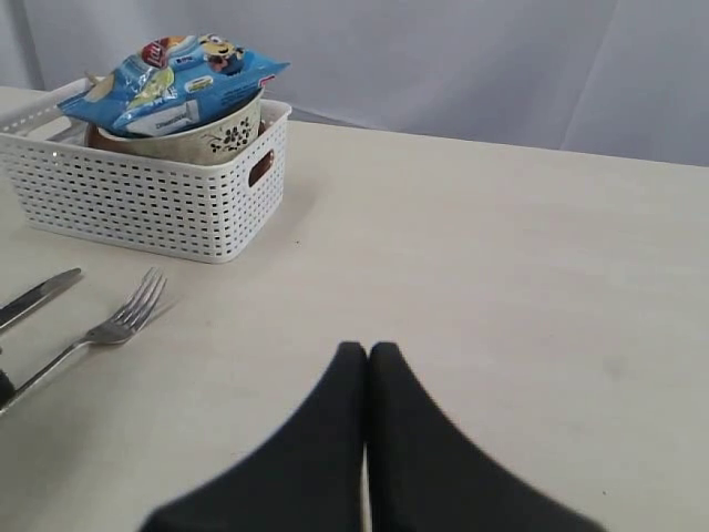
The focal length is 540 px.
(1) closer to the fingertips — the knife at [38, 297] or the bowl at [194, 139]?
Solution: The bowl
(2) In this photo, is the gripper on the left or the right side of the basket at [143, 194]?
Solution: Right
(3) which way does the knife at [38, 297] move in the image to get to the basket at [143, 194], up or down?
Solution: Up
